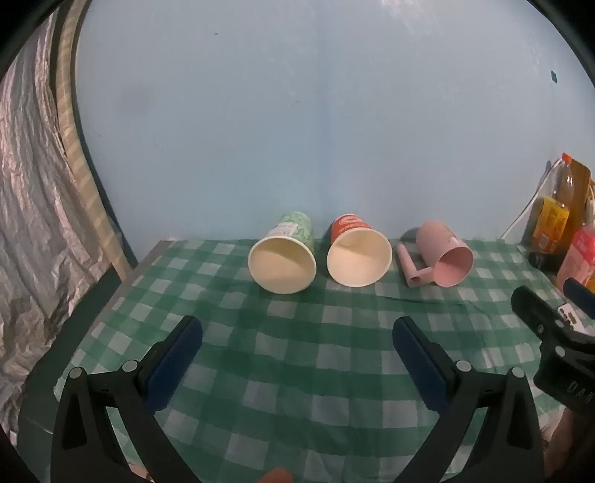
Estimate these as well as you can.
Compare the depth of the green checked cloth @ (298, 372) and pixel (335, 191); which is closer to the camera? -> The green checked cloth @ (298, 372).
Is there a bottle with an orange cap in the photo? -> Yes, on the right
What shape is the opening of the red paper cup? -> The opening of the red paper cup is round.
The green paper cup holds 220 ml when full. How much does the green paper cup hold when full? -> The green paper cup holds 220 ml when full.
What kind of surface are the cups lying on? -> A table with a checked cloth
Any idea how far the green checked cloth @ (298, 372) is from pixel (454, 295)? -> Approx. 9.9 inches.
